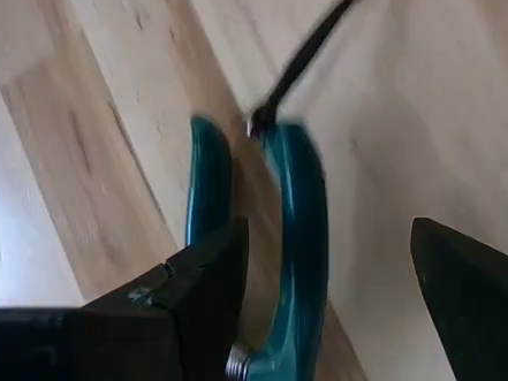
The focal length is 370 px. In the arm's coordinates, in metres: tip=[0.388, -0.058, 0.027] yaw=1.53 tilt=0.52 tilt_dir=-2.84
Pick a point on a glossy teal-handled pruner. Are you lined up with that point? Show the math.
Glossy teal-handled pruner: pixel (295, 213)
Where the gripper would land: (340, 239)
Error right in the picture ~ -0.012 m
Error up in the picture ~ 0.009 m
Picture right, in the arm's axes = (cos(yaw), sin(yaw)) = (cos(1.53), sin(1.53)) = (0.041, 0.999)
Picture up, in the arm's axes = (-sin(yaw), cos(yaw)) = (-0.999, 0.041)
Move = error right * picture right + error up * picture up = -0.012 * (0.041, 0.999) + 0.009 * (-0.999, 0.041) = (-0.009, -0.012) m
Goal = tip + move = (0.388, -0.058) + (-0.009, -0.012) = (0.379, -0.070) m
Distance to move = sqrt((-0.009)**2 + (-0.012)**2) = 0.015 m
Lined up (within 0.02 m)? 0.015 < 0.02, so yes
